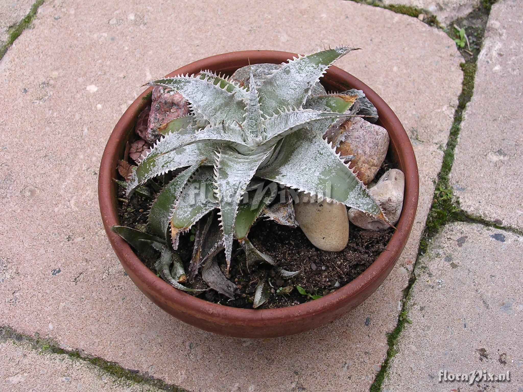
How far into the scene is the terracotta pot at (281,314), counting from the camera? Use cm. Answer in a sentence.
Seen from the camera, the terracotta pot at (281,314) lies at a depth of 56.2 cm.
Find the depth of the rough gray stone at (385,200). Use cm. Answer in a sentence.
Along the camera's viewing axis, the rough gray stone at (385,200) is 59.1 cm out.
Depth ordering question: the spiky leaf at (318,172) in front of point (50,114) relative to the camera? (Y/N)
Y.
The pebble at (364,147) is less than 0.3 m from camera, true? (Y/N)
N.
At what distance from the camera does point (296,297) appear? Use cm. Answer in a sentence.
The camera sees point (296,297) at a depth of 60.4 cm.
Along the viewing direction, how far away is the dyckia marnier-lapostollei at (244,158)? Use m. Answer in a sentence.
Looking through the camera, the dyckia marnier-lapostollei at (244,158) is about 0.548 m away.
